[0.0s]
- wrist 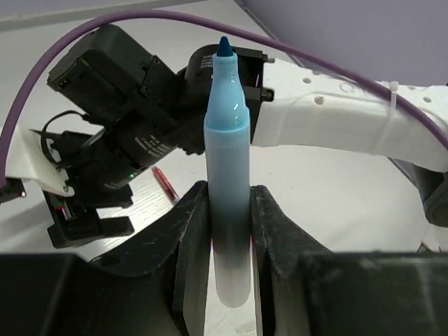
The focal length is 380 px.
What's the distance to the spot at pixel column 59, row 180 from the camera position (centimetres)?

33.0 centimetres

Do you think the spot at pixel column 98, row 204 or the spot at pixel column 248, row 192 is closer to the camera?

the spot at pixel column 248, row 192

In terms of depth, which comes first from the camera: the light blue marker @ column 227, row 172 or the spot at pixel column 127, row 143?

the light blue marker @ column 227, row 172

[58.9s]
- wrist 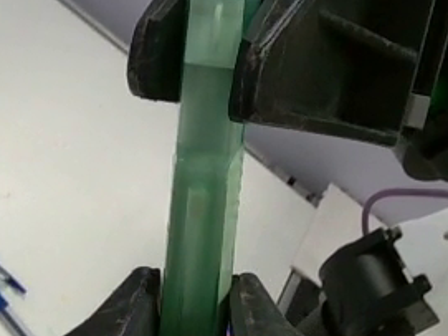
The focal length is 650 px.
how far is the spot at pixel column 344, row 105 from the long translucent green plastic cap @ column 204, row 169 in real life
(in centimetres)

4.9 centimetres

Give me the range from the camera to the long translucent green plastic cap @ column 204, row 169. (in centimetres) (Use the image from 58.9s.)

12.4 centimetres

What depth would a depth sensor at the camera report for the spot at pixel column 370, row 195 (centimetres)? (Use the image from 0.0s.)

71.5 centimetres

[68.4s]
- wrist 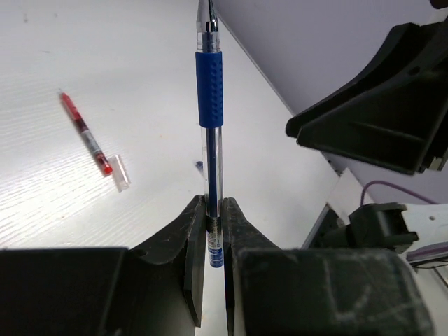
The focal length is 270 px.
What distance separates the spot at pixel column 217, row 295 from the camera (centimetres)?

34.5 centimetres

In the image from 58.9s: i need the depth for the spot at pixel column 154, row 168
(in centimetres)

64.5 centimetres

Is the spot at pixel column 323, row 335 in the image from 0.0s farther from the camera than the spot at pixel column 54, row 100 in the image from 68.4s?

no

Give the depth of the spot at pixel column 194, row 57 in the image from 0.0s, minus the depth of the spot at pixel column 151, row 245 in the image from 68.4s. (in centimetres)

23.1 centimetres

